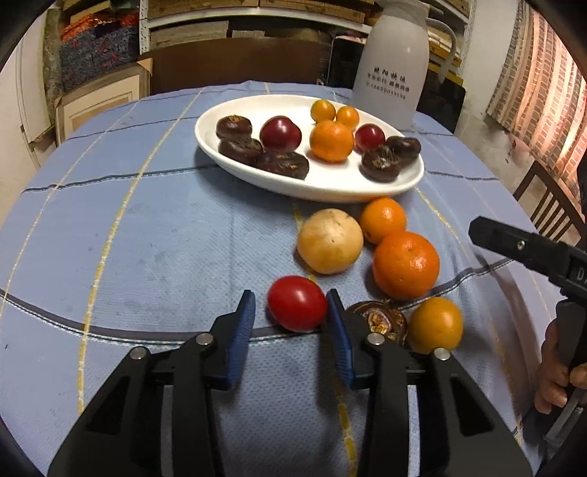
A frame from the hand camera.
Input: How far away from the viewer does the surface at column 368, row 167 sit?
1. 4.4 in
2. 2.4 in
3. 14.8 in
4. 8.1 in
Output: 4
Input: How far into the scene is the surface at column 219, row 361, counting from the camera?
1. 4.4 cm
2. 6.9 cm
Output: 2
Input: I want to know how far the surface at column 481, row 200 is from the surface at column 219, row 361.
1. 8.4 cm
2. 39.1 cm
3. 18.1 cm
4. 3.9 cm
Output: 2
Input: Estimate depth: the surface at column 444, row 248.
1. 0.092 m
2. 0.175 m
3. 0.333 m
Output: 2
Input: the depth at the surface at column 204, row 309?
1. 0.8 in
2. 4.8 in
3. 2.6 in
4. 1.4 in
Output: 2
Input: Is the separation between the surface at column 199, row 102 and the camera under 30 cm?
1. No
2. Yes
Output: 1
